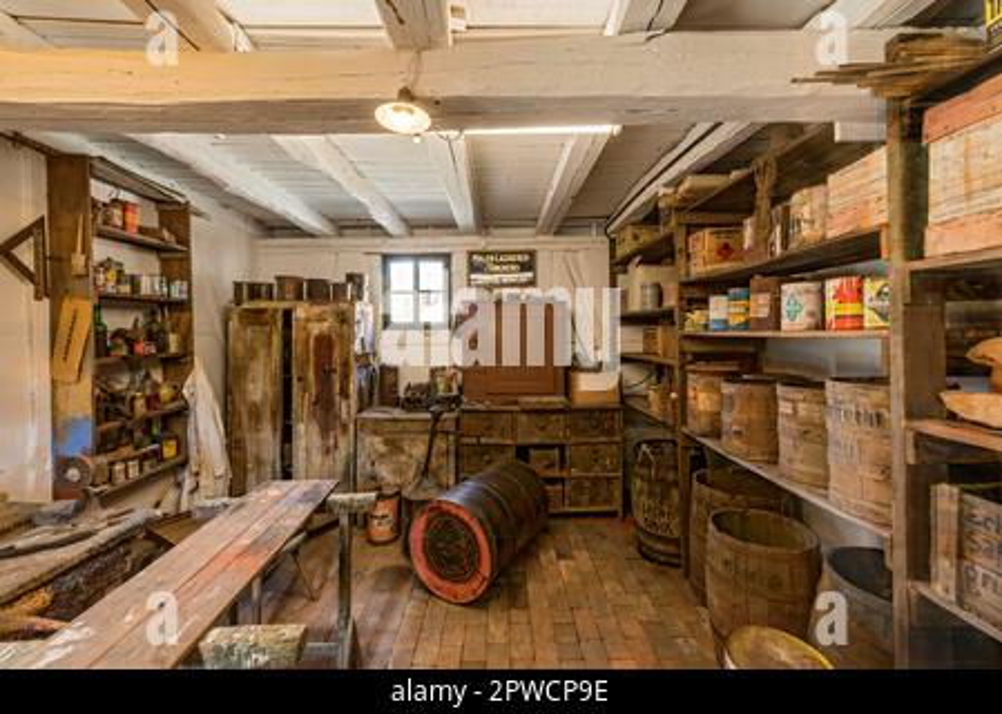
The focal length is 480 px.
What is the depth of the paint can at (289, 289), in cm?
414.8
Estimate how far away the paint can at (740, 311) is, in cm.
241.7
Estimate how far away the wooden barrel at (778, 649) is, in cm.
147.9
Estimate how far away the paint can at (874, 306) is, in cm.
157.9
